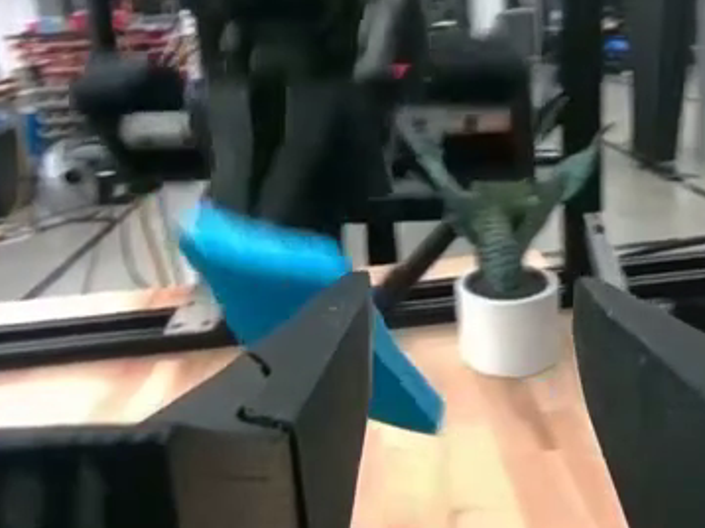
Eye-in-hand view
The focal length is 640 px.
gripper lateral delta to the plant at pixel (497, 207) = right 0.051 metres
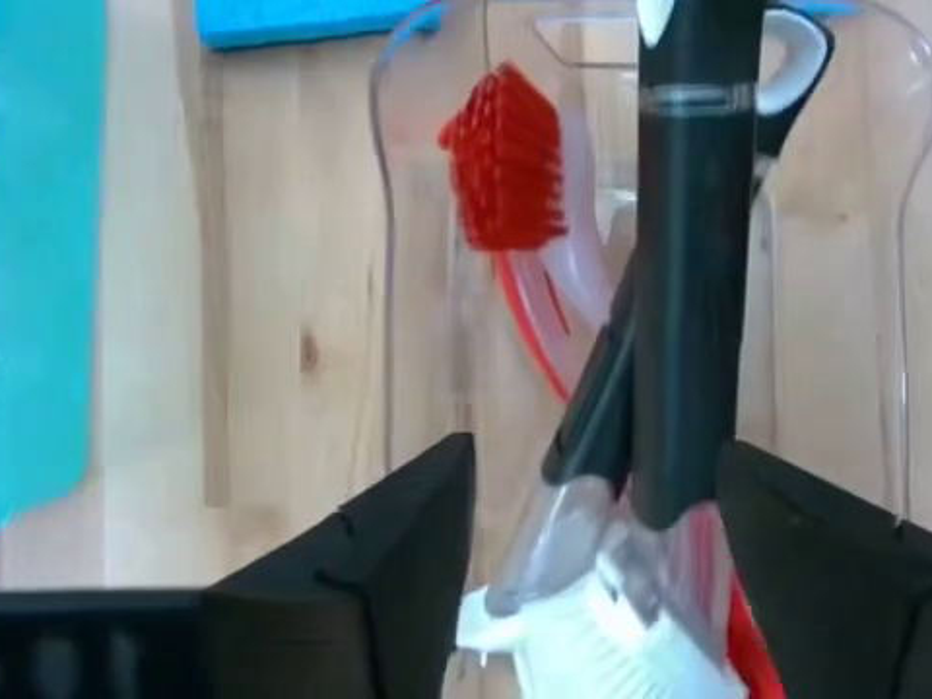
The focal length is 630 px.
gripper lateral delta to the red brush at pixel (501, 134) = left 0.024 metres
